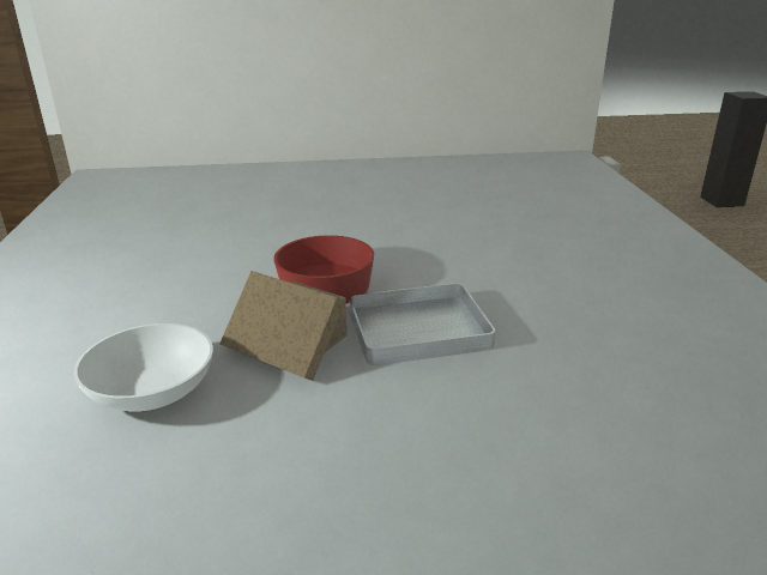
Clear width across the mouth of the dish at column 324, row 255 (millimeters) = 121
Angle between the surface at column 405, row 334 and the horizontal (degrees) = 0
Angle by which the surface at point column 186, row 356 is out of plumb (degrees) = 48
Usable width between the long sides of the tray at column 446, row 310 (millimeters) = 119
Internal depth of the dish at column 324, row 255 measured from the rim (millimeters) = 38
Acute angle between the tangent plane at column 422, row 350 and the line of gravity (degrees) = 0
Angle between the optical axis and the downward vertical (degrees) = 62
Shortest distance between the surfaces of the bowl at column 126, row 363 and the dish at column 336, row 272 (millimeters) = 144
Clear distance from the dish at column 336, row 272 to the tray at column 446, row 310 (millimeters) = 14
